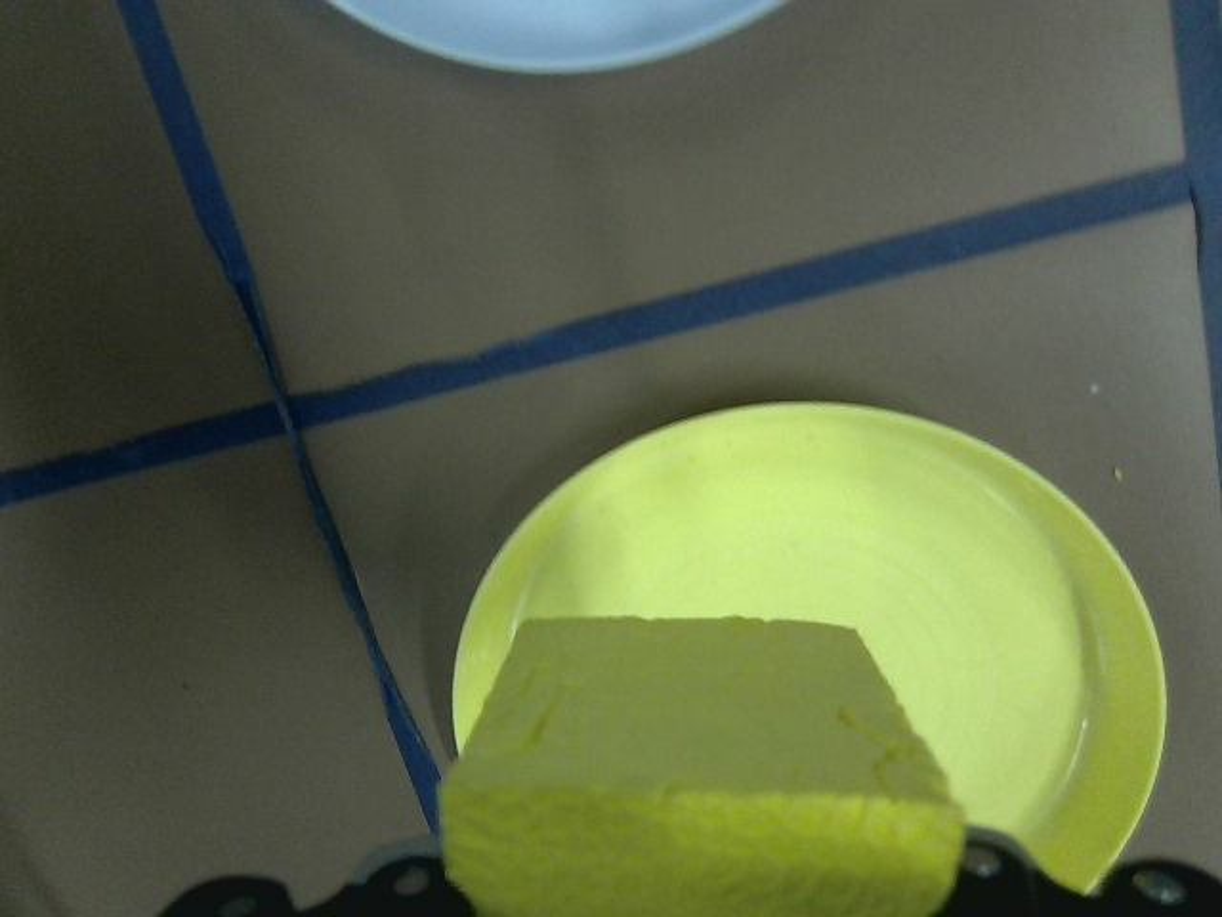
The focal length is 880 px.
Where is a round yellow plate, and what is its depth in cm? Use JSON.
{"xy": [881, 524], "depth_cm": 23.6}
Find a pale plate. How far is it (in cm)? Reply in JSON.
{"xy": [537, 37], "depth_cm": 20.6}
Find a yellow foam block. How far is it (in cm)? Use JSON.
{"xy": [787, 797], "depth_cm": 10.4}
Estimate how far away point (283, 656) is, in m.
0.274
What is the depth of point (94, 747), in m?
0.295
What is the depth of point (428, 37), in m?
0.205
